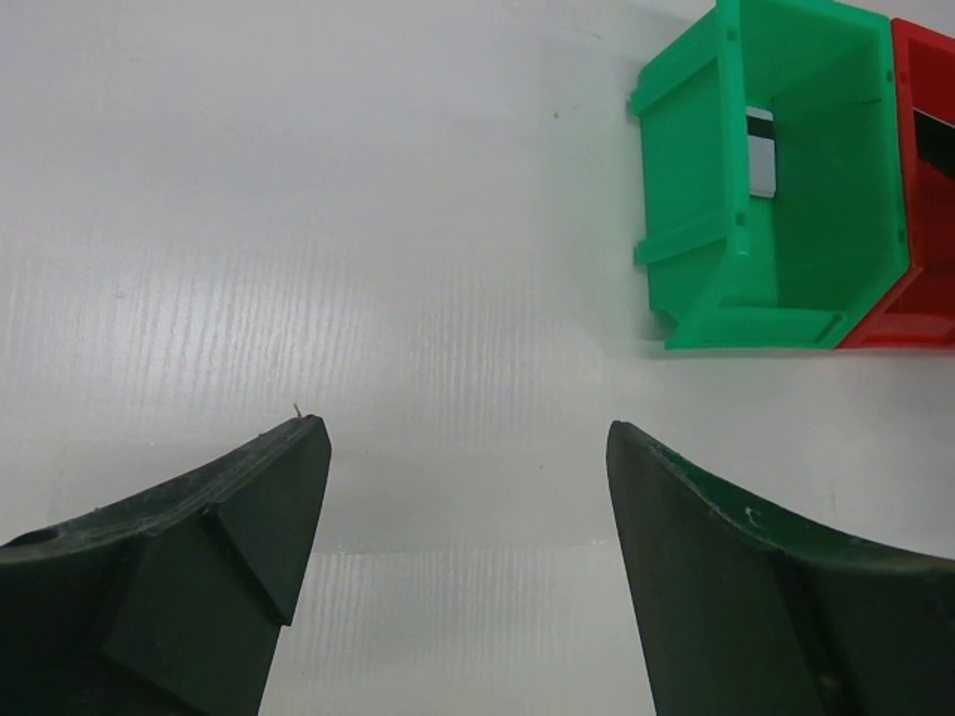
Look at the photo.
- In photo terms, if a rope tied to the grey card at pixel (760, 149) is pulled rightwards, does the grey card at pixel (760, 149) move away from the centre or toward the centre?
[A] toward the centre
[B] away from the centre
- B
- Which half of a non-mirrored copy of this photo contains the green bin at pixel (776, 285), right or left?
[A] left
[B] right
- B
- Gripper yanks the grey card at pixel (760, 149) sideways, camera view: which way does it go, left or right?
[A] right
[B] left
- B
